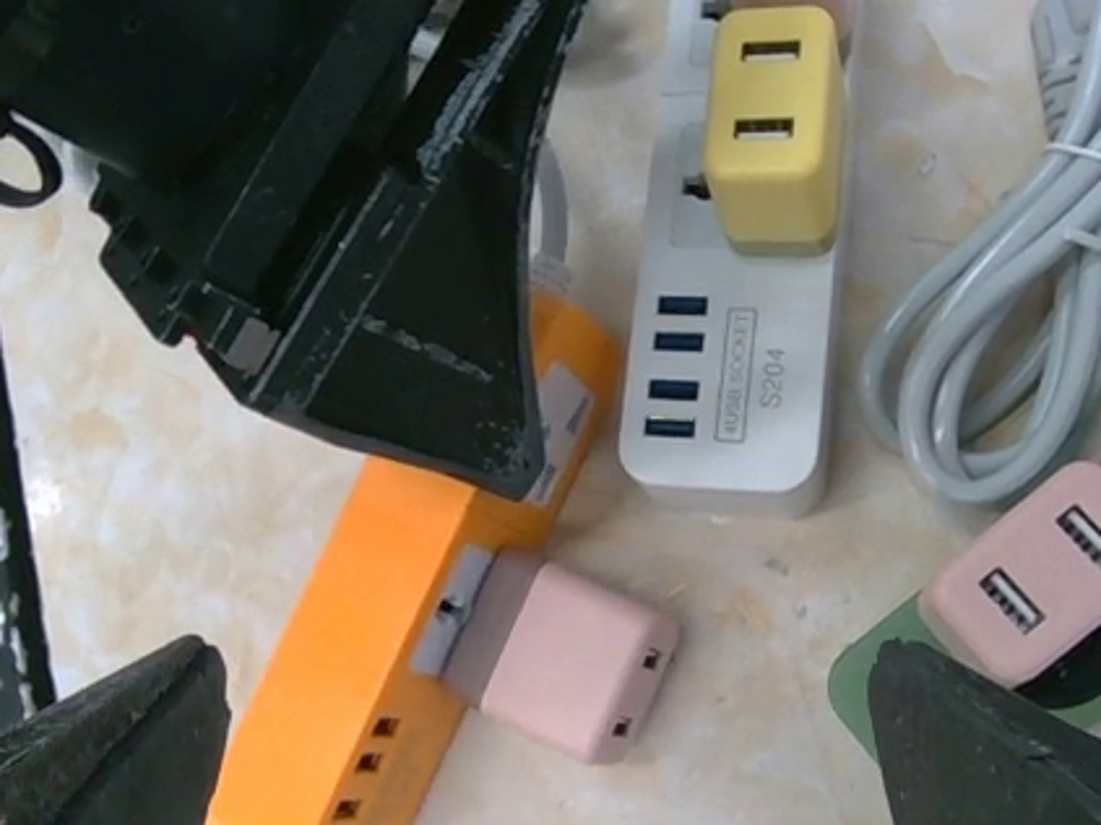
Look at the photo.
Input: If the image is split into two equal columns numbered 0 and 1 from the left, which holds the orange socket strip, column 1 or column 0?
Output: column 0
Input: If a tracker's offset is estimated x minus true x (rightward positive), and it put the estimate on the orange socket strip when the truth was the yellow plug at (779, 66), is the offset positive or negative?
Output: negative
